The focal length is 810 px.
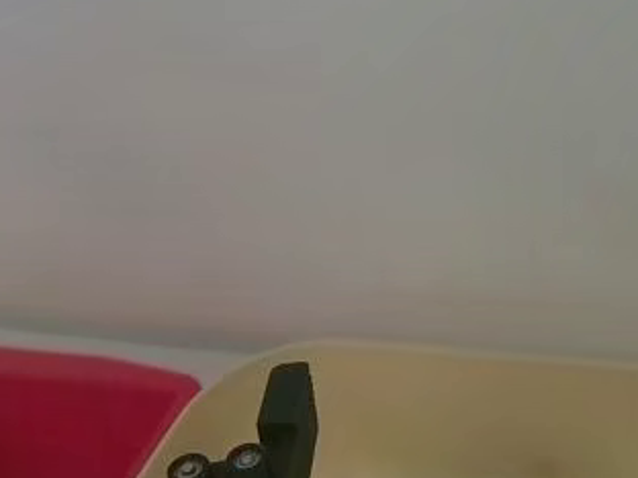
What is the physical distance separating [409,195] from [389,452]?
0.374 ft

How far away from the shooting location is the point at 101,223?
446 millimetres

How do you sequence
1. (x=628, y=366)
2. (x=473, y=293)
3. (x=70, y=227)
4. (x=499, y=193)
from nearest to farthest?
(x=628, y=366) → (x=499, y=193) → (x=473, y=293) → (x=70, y=227)

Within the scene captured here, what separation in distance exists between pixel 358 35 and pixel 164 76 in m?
0.099

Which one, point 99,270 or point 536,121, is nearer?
point 536,121

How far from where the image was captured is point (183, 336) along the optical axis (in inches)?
18.73

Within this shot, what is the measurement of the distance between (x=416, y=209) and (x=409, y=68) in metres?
0.072

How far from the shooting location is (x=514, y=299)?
0.377 meters

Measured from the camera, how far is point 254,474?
15.0 cm

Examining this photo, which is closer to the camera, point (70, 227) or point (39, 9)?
point (39, 9)

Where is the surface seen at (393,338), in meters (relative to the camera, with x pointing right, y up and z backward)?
(0.040, -0.052, -0.423)

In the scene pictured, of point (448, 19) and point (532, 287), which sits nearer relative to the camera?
point (448, 19)

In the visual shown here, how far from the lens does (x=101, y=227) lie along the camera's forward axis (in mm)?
448

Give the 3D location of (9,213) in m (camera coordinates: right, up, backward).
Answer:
(-0.164, 0.014, -0.464)

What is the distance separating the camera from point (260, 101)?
0.363 metres

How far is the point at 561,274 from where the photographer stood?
0.357 m

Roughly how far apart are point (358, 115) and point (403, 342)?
13.4 cm

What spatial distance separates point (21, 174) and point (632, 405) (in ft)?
1.066

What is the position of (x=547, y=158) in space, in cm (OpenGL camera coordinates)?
(9.4, 3.4, -32.3)

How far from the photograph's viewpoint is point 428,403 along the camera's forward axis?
333 mm

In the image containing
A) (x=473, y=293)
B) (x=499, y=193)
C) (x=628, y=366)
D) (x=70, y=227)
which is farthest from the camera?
(x=70, y=227)

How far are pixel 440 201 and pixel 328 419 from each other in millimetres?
107

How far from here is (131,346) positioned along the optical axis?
0.481 meters
